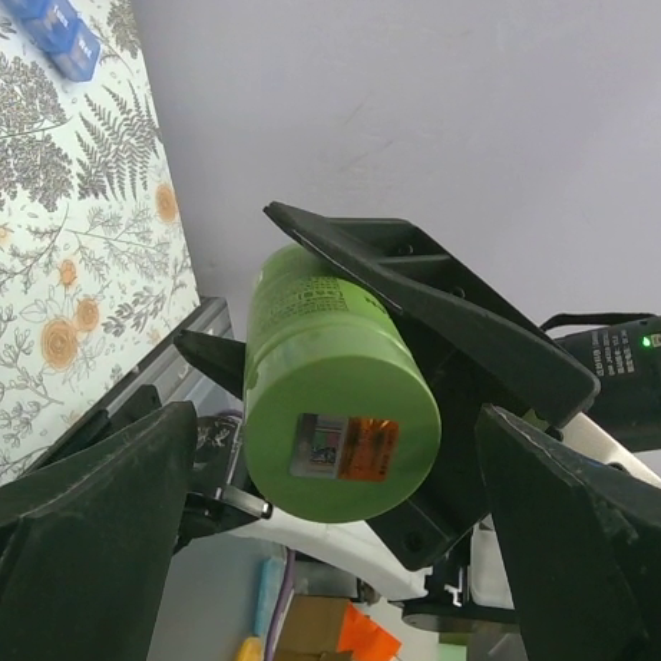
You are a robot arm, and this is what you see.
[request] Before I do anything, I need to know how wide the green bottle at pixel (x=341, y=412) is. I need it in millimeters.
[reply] Around 44 mm across.
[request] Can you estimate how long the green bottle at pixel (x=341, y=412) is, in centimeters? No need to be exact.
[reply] Best guess, 7 cm.
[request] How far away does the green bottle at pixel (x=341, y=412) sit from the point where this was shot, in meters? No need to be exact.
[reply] Close to 0.13 m.
